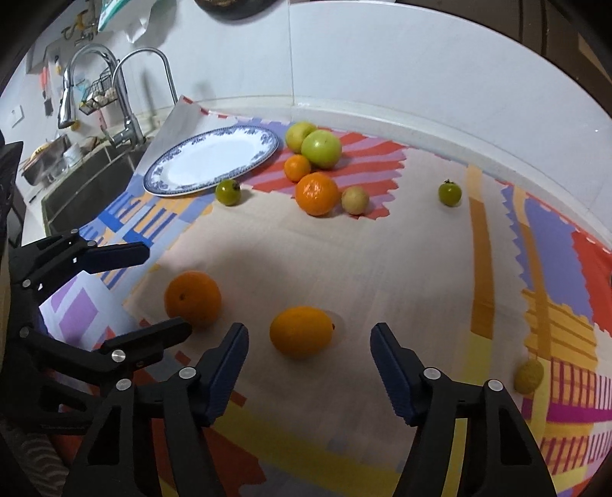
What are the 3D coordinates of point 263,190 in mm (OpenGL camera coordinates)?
(-53, 83, -257)

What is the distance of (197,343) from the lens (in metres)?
0.150

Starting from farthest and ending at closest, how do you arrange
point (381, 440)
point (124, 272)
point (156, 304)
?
point (124, 272) > point (156, 304) > point (381, 440)

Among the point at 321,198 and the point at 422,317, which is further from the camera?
the point at 321,198

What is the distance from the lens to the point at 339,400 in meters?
0.127

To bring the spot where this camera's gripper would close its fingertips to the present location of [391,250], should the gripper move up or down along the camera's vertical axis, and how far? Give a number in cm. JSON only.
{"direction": "up", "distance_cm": 4.8}

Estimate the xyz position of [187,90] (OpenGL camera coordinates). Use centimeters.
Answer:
(-29.7, 42.4, -40.2)

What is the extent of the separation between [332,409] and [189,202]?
0.262 m

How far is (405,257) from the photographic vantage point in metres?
0.193

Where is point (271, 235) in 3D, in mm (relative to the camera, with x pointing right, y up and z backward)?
(-35, 26, -213)

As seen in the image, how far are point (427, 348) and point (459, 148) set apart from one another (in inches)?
11.78

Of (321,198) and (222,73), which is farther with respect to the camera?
(222,73)

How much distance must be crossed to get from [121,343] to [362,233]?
0.661 ft

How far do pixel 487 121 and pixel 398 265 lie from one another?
11.08 inches

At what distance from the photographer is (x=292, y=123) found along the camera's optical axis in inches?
14.43

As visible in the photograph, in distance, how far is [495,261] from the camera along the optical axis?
188 mm

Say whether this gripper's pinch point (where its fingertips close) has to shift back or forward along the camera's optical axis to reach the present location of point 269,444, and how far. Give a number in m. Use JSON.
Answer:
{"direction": "back", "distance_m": 0.020}

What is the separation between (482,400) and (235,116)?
529 mm

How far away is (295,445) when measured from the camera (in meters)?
0.109

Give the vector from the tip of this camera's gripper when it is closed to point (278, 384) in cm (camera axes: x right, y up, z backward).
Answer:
(-2.1, -4.0, -0.5)

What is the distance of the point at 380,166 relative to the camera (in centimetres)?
28.8

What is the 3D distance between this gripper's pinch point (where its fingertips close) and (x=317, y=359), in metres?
0.030

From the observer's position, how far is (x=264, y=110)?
373mm

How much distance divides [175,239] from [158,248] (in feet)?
0.072

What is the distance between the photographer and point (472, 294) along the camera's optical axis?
16.7cm

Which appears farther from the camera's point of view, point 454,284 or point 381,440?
point 454,284

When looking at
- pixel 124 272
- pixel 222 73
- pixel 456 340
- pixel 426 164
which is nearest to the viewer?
pixel 456 340
